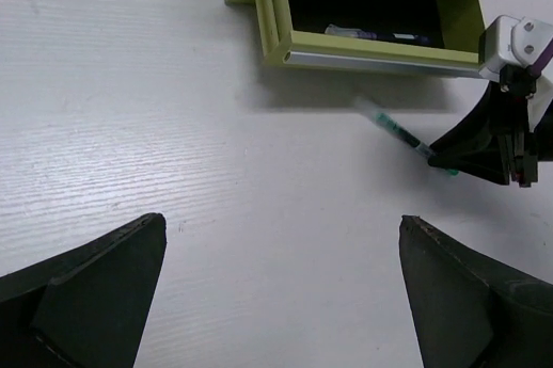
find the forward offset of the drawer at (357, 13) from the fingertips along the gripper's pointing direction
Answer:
318 millimetres.
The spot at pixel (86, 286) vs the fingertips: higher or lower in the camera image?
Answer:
Lower.
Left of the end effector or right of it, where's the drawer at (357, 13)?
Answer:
Right.
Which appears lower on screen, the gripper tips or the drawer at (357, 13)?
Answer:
The gripper tips.
